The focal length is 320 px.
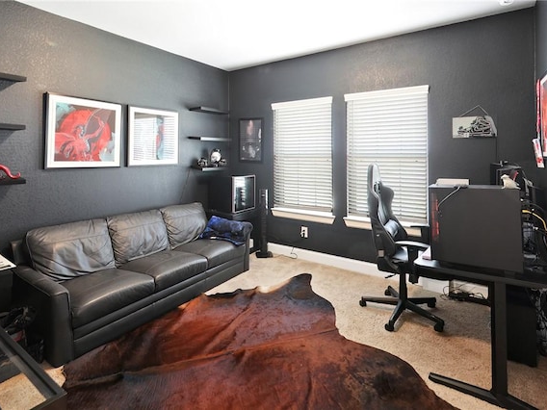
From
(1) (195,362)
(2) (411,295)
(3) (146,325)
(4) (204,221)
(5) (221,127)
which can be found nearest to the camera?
(1) (195,362)

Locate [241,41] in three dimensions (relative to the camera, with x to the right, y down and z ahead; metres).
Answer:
(-0.38, -1.91, 3.79)

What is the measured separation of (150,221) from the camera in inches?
141

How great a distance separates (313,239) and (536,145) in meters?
2.59

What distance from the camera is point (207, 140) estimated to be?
4506mm

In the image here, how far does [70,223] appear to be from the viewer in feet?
9.85

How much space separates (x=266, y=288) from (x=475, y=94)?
2906 mm

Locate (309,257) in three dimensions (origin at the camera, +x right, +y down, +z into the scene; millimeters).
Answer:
(495, 721, 4436)

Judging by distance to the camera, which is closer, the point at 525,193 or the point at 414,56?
the point at 525,193

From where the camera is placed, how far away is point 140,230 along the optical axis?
3.42 m

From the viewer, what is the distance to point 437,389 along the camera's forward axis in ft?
6.50

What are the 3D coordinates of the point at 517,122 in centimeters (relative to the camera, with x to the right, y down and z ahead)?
(229, -77, 302)

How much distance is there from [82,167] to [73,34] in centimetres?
130

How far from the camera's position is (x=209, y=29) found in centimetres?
342

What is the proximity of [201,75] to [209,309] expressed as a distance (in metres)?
3.25

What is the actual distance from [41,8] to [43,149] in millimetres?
1264

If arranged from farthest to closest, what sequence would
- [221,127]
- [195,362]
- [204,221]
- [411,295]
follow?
[221,127]
[204,221]
[411,295]
[195,362]

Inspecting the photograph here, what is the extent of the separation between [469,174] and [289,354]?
252cm

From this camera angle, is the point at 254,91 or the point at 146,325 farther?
the point at 254,91

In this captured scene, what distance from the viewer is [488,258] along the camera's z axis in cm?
180

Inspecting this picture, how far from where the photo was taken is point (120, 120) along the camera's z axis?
3.60 m

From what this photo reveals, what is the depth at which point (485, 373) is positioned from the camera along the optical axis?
2.11 meters

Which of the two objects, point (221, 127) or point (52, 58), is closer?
point (52, 58)
